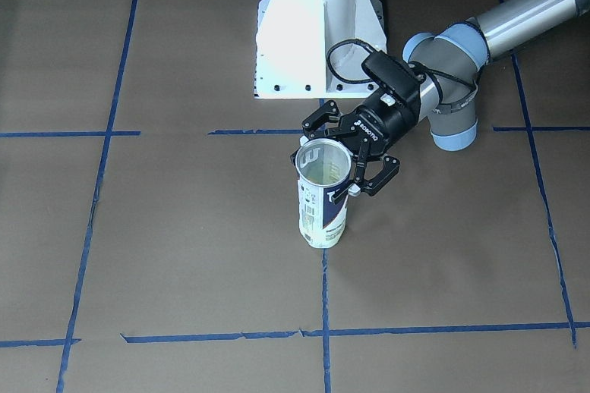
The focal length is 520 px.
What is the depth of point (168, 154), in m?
0.960
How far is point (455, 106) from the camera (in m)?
0.806
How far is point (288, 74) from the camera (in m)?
1.026
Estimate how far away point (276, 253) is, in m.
0.884
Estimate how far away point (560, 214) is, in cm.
94.4
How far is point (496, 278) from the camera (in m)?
0.884
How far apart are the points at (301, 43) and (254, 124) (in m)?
0.182
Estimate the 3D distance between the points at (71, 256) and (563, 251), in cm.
83.1
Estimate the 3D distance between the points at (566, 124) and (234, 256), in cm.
68.4
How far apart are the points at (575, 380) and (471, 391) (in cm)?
16.7
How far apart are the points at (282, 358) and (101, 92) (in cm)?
64.2
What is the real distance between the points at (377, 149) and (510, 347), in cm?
38.1
